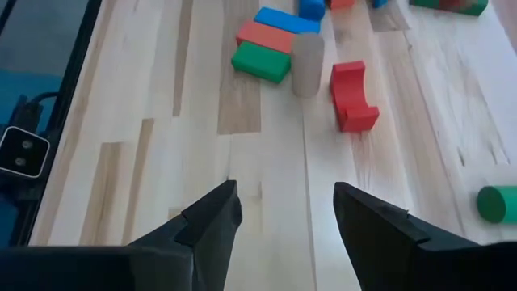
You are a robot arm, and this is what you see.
Estimate the distance from the fingertips to the lime cylinder located at (x=496, y=196). (Unit: m)
Roughly 0.191 m.
how should the end effector move to reach the wood cylinder located at (x=308, y=52), relative to itself
(Unit: m)
0.028 m to the right, then 0.053 m up, then 0.143 m forward.
